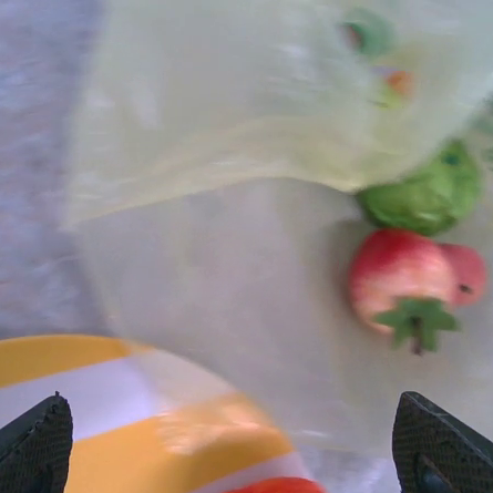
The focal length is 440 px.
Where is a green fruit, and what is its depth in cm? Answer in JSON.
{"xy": [439, 194], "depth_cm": 26.0}
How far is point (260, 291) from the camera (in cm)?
24.8
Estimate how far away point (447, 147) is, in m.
0.266
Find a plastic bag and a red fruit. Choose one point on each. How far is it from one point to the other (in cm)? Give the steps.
Plastic bag: at (222, 277), depth ≈ 24.0 cm
Red fruit: at (401, 281), depth ≈ 23.6 cm
Offset in the image plane ≈ 9.8 cm
Depth offset = 24.0 - 23.6 = 0.4 cm
Distance = √(offset in the image plane² + depth offset²) = √(9.8² + 0.4²) = 9.8 cm
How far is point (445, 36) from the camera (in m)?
0.179
